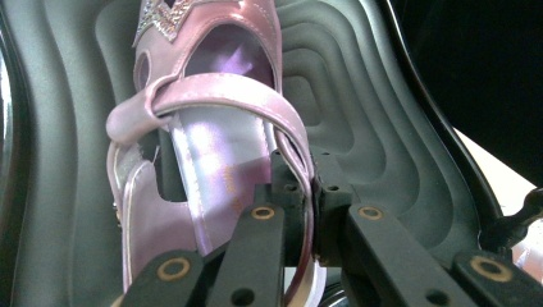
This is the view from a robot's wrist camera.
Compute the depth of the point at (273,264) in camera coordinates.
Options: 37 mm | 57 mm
57 mm
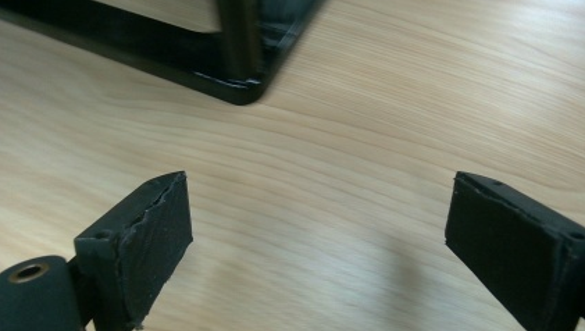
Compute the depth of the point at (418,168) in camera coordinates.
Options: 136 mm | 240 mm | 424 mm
136 mm
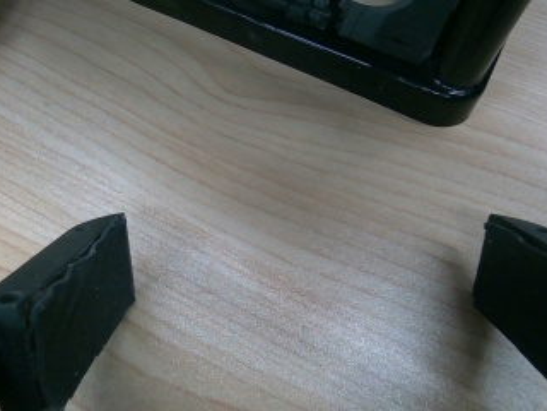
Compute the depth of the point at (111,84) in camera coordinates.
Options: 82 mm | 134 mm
134 mm
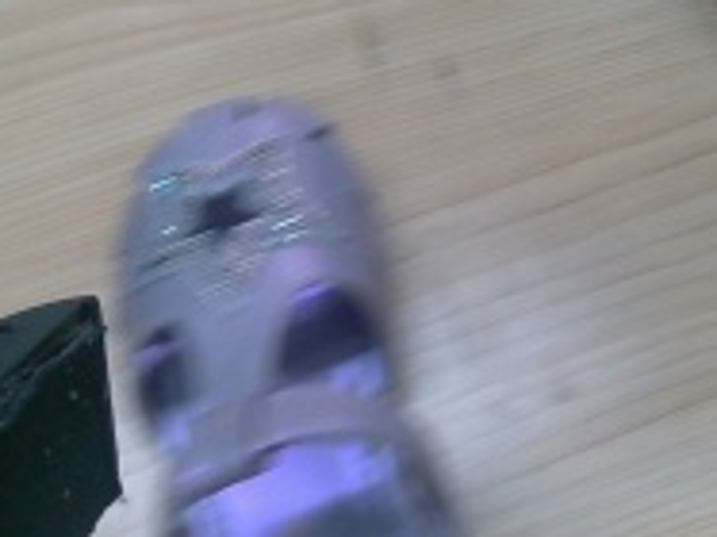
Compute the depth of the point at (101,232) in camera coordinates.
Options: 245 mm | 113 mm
245 mm
